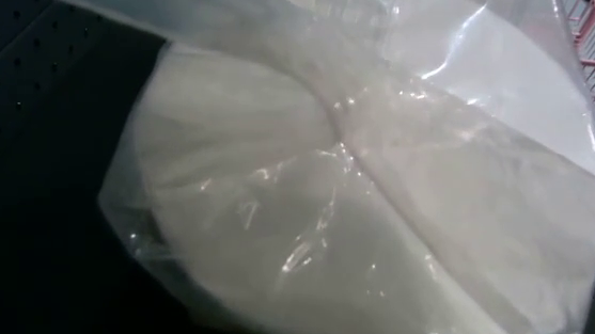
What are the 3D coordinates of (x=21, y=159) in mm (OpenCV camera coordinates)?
(-208, -6, 268)

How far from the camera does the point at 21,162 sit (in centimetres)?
26.7

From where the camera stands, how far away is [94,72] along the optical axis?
32.1cm

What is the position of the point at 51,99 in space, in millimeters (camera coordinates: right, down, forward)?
(-209, -57, 304)

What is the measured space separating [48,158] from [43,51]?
0.10 meters

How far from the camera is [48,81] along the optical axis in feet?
1.00

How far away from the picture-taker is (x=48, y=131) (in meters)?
0.28

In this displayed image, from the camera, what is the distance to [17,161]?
10.55 inches

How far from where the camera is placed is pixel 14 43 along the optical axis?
0.28 m

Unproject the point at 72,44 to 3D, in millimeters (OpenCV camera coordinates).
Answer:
(-199, -109, 317)

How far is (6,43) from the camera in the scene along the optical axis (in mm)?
272

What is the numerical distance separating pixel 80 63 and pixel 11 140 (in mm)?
89

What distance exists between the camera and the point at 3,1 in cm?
26.4

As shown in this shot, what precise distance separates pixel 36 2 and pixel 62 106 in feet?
0.26

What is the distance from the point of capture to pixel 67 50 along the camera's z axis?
0.32 meters
